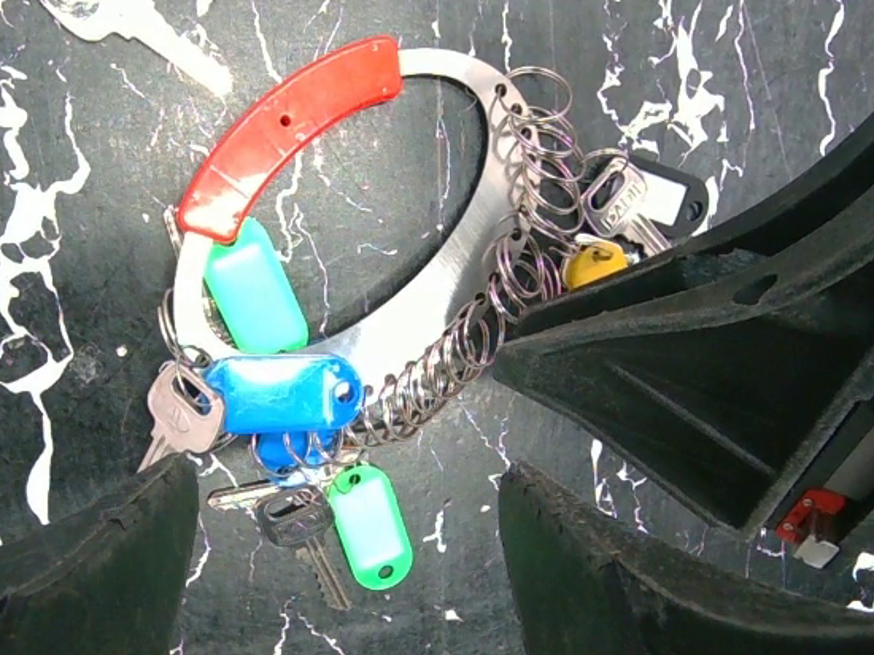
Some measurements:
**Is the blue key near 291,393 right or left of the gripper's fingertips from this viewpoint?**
left

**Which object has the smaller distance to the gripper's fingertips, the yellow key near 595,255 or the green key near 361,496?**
green key

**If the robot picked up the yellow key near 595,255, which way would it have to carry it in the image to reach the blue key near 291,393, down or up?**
down

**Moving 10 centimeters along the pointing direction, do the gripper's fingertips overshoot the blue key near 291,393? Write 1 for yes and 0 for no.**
1

